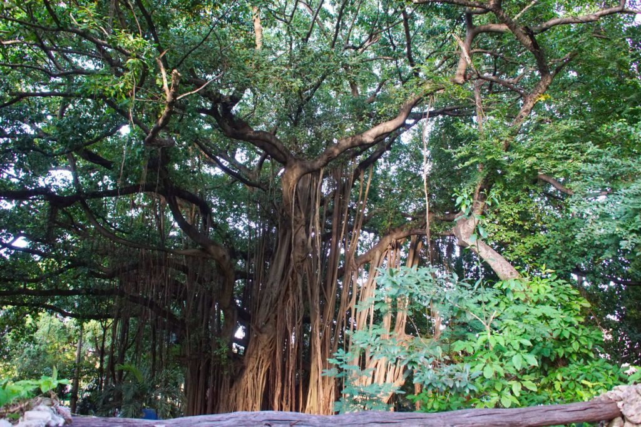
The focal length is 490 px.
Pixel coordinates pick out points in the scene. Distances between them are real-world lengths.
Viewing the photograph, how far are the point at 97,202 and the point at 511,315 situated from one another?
5345mm

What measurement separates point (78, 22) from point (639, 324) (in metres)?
6.74

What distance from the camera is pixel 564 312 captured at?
10.1 ft

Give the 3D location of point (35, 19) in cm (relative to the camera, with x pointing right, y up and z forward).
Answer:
(-249, 170, 430)

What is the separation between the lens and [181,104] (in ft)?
15.9

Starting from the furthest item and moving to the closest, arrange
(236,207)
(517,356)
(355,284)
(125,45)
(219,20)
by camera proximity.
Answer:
(236,207) > (355,284) > (219,20) > (125,45) > (517,356)

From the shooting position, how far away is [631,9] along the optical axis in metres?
4.43

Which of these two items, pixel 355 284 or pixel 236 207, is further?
pixel 236 207

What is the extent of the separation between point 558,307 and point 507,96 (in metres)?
3.65

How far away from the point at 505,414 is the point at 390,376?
10.2ft

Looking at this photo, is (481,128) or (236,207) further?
(236,207)

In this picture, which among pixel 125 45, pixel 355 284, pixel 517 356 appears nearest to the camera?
pixel 517 356

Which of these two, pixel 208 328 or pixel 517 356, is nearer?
pixel 517 356

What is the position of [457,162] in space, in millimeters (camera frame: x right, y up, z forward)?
(1607, 600, 5750)

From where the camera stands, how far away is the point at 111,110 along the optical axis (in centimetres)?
485

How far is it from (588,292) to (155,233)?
16.8 feet

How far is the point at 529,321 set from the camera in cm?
281

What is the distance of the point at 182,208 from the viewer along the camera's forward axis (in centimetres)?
716

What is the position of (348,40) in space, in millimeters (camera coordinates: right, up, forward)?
(372, 2254, 6414)

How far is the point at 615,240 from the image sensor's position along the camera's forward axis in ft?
11.4

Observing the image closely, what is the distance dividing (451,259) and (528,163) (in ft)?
9.44

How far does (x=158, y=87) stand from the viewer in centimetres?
446

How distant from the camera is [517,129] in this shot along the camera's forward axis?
4.33 meters
